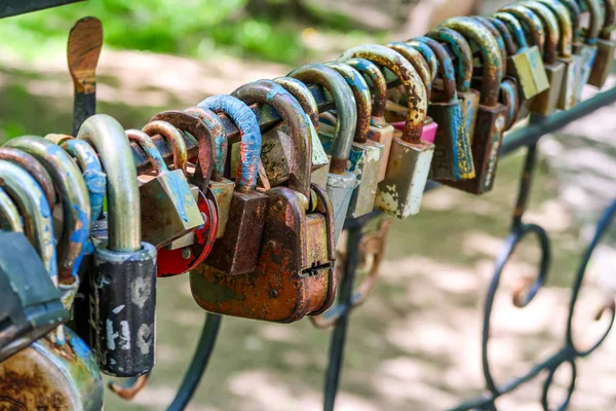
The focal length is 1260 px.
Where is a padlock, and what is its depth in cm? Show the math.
Position in the image: (120, 262)
Edges: (108, 116), (128, 375)
Size in pixels = sqrt((128 - 108)^2 + (375 - 116)^2) = 260 px
Real size ≈ 12.0 cm
Distance = focal length * real size / size in pixels = 1260 * 12.0 / 260 = 58.2 cm
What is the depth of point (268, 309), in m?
0.68
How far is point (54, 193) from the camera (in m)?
0.56
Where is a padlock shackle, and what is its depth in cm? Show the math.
Position in the image: (68, 198)
Edges: (41, 137), (77, 275)
Size in pixels = sqrt((77 - 41)^2 + (275 - 137)^2) = 143 px
Real size ≈ 6.3 cm
Distance = focal length * real size / size in pixels = 1260 * 6.3 / 143 = 55.5 cm
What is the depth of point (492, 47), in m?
0.81
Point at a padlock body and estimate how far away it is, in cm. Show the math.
Position in the image: (274, 269)
Edges: (220, 313), (325, 224)
Size in pixels = sqrt((325 - 220)^2 + (313 - 224)^2) = 138 px
Real size ≈ 7.4 cm
Distance = focal length * real size / size in pixels = 1260 * 7.4 / 138 = 67.6 cm
